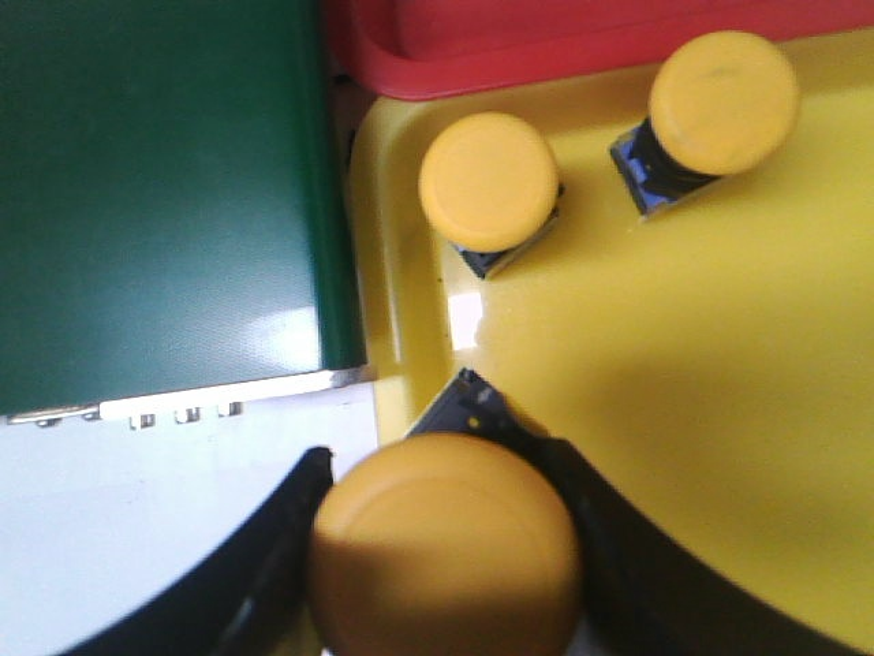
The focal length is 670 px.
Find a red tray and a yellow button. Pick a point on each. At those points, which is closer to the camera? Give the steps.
Red tray: pixel (407, 48), depth: about 26.0 cm
Yellow button: pixel (724, 101), depth: about 17.7 cm
Depths: 17.7 < 26.0
Answer: yellow button
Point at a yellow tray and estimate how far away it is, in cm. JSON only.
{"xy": [693, 342], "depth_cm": 24.6}
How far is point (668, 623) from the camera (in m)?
0.06
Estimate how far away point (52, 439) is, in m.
0.28
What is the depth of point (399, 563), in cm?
8.6
